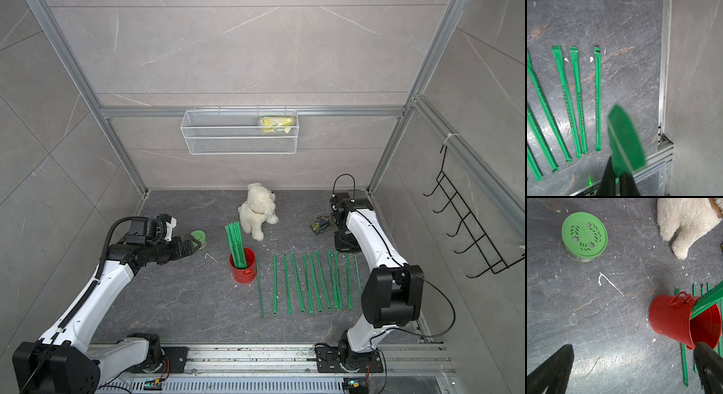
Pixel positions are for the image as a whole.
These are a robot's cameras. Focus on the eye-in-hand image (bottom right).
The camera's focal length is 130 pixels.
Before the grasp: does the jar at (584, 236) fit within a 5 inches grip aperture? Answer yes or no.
Yes
